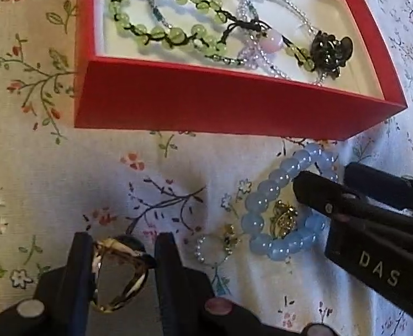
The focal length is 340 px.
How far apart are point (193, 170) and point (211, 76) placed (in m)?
0.06

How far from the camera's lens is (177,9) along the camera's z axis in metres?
0.14

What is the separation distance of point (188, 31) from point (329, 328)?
12.3 cm

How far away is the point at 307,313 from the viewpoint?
171mm

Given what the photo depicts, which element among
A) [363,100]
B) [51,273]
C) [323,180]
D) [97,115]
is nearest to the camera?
[51,273]

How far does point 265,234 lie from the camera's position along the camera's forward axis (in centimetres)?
17.7

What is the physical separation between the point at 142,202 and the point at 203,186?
32 mm

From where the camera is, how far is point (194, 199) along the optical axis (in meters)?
0.16

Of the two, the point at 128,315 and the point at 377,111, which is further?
the point at 377,111

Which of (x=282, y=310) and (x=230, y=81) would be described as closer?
(x=230, y=81)

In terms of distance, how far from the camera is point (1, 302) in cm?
11.1

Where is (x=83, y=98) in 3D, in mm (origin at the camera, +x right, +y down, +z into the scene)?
(-46, -26, 120)

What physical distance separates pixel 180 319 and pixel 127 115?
3.58 inches

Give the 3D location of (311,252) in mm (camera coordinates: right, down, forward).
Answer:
(62, 48, 186)

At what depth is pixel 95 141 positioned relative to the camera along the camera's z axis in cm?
14.7

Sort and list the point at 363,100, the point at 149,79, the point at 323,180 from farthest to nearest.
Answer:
the point at 323,180 → the point at 363,100 → the point at 149,79

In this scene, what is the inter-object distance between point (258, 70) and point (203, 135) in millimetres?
44

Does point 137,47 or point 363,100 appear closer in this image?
point 137,47

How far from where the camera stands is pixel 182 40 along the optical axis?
0.13 m

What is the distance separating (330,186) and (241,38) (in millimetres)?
86

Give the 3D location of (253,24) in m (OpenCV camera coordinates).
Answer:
(0.025, -0.066, 0.150)

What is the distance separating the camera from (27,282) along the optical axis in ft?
0.39

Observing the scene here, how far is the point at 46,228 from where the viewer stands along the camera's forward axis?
12.7 cm
